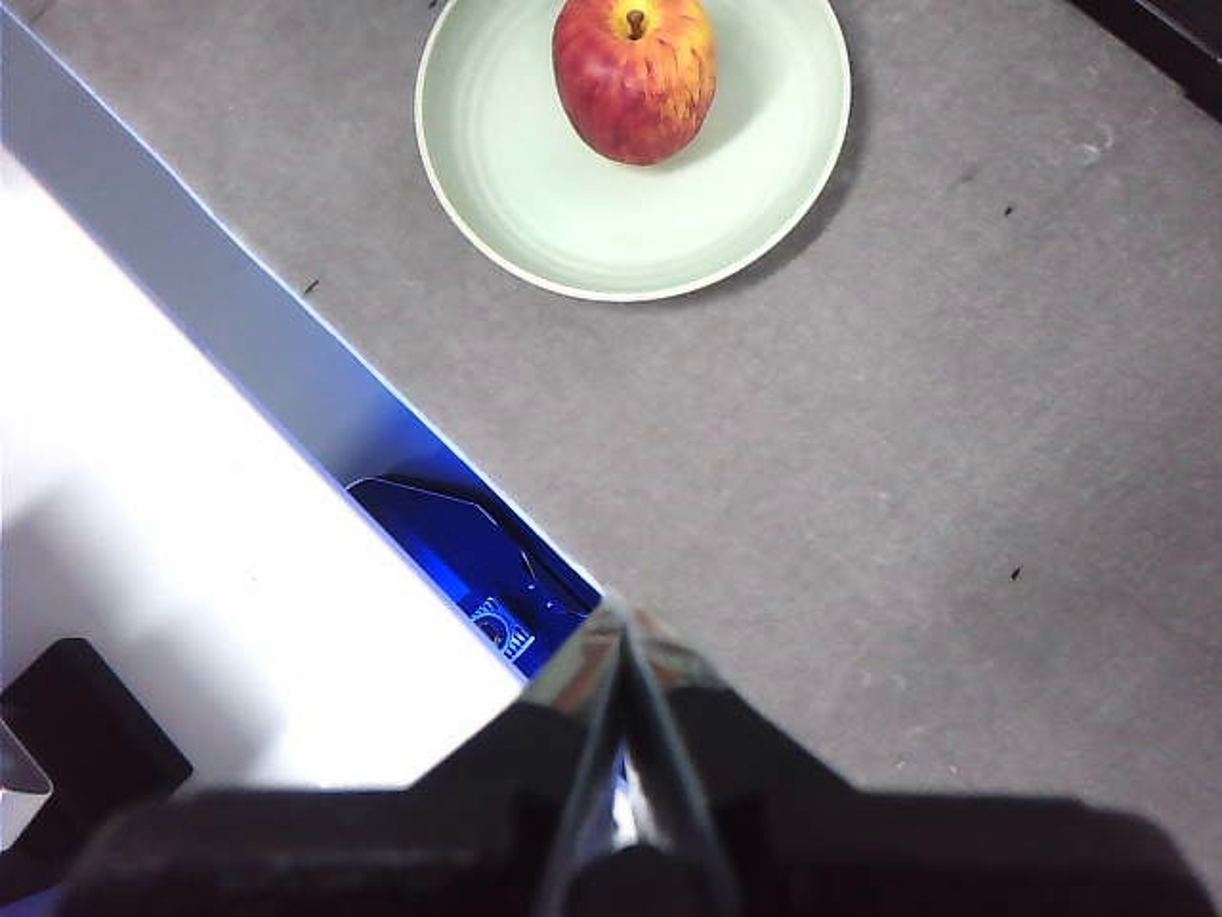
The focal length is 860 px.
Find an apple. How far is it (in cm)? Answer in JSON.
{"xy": [634, 62], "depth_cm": 34.9}
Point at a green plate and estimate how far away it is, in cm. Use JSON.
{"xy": [592, 228], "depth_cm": 41.3}
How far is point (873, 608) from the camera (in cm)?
37.2
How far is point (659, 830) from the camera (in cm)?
9.8
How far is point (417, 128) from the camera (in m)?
0.409
